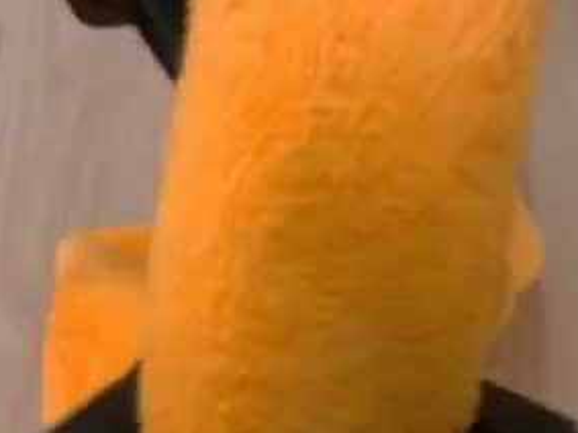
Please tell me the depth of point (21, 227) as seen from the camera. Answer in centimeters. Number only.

24.3

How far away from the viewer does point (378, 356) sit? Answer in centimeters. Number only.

6.9

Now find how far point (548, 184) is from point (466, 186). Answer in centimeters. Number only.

17.1

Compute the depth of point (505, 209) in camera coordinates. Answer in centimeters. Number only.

7.2

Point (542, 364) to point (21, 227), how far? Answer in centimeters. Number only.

18.5

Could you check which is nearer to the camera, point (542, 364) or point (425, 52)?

point (425, 52)

